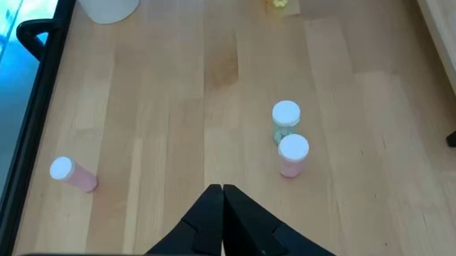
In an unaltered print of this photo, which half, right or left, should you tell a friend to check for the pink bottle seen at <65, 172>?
left
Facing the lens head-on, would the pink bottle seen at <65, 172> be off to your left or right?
right
